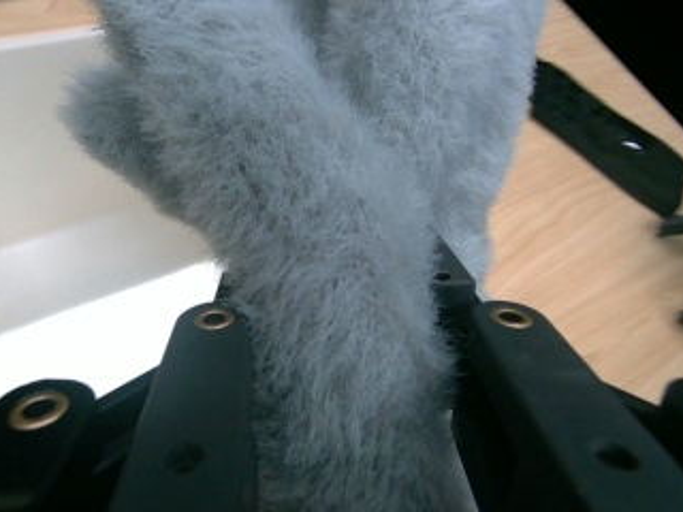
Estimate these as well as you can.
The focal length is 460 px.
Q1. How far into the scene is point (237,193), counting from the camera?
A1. 82 millimeters.

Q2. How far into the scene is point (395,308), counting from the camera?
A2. 82 millimeters.

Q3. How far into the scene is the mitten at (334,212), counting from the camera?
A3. 83 millimeters.

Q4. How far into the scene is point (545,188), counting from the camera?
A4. 461 millimeters.

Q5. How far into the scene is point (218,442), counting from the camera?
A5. 51 millimeters.

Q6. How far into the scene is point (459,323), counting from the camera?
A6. 86 millimeters.

